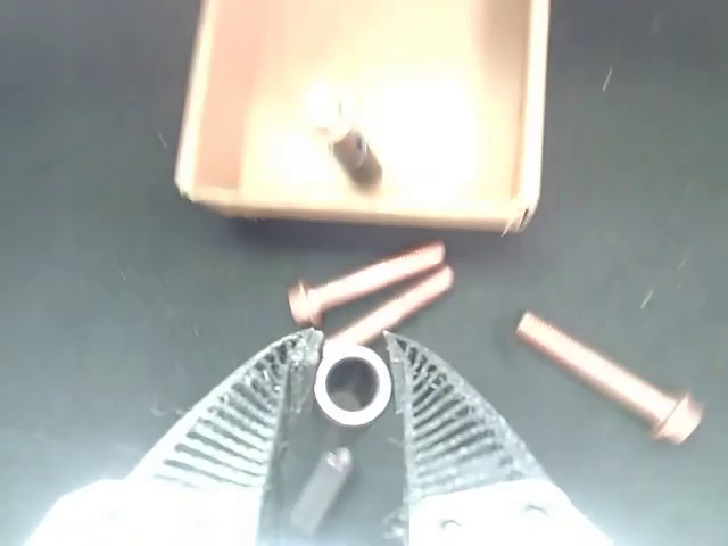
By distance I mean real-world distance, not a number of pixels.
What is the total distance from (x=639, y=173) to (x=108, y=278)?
0.28 meters

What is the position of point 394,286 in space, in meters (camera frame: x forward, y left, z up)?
(0.248, -0.009, -0.006)

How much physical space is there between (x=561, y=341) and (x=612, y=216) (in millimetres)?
60

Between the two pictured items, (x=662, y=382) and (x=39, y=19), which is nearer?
(x=662, y=382)

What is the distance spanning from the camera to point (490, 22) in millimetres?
249

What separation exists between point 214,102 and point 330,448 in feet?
0.57

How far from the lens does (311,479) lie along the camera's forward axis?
0.24 metres

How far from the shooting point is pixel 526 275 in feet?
0.77

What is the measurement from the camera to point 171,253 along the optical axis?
0.28m

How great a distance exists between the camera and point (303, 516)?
0.24 metres

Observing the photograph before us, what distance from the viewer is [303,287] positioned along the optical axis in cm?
25.3

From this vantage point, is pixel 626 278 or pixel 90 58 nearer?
pixel 626 278

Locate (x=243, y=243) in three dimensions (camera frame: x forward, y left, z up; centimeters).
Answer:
(26.8, 6.9, 1.5)

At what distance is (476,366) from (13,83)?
12.81 inches

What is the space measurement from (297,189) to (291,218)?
0.01 meters

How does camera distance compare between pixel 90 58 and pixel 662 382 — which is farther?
pixel 90 58

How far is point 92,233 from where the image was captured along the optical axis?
291 mm

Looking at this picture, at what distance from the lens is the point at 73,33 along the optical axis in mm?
309

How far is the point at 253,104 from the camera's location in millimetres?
271

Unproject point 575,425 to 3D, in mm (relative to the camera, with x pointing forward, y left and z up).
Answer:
(222, -86, -66)

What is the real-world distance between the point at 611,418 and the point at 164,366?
0.22 metres
